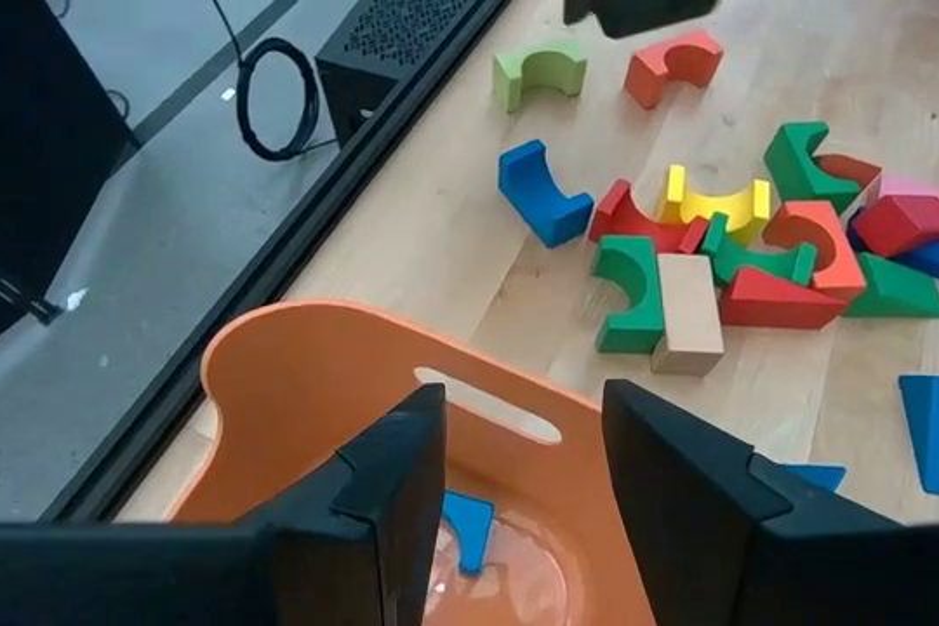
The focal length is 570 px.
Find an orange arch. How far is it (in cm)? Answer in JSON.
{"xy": [677, 66], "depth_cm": 41.7}
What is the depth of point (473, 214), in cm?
36.5
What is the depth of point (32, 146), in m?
1.182
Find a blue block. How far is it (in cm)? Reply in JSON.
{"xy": [468, 522], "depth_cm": 25.3}
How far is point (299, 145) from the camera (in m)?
1.421
